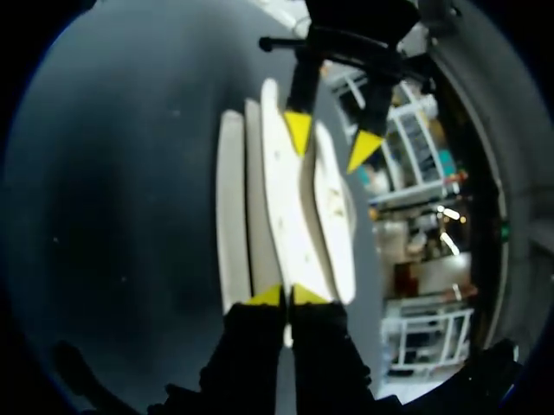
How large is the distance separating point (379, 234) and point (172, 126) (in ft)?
13.820

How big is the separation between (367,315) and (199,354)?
0.370 meters

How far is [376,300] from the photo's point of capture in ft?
1.340

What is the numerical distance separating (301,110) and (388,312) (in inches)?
148.52

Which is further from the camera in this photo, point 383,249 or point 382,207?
point 383,249

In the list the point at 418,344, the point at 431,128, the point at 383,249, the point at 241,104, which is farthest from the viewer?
the point at 383,249

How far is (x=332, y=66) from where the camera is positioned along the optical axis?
245.0cm

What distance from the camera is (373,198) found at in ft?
7.967

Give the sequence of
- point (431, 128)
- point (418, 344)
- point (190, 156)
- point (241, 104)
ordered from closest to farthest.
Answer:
point (190, 156)
point (241, 104)
point (431, 128)
point (418, 344)

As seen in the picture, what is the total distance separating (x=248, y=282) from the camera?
13.3 centimetres

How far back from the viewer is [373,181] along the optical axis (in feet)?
7.492

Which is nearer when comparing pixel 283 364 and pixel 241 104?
pixel 283 364

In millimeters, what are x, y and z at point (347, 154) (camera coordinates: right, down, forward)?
(159, -156, 436)

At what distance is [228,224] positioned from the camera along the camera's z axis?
137 mm

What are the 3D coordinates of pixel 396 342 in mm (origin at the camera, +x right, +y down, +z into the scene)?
(2220, 2550, 2505)

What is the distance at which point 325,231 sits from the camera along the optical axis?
147 mm

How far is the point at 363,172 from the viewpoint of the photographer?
2.285 m

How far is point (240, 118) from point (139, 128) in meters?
0.101

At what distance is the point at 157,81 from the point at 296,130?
14.1 cm

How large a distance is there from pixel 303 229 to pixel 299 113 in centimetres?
9.4

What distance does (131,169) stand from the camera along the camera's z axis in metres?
0.089

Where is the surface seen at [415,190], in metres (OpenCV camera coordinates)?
(1.754, -0.330, 2.037)

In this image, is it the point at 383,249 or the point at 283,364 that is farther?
the point at 383,249
